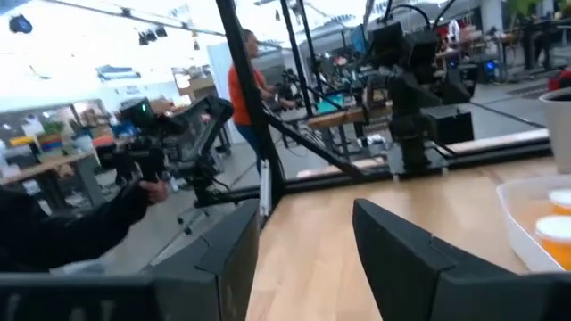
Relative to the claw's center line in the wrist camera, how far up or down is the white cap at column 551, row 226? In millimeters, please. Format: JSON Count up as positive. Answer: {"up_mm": -118}
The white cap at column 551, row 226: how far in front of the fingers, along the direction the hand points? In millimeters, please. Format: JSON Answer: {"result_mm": 166}
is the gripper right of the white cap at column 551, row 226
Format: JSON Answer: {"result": false}
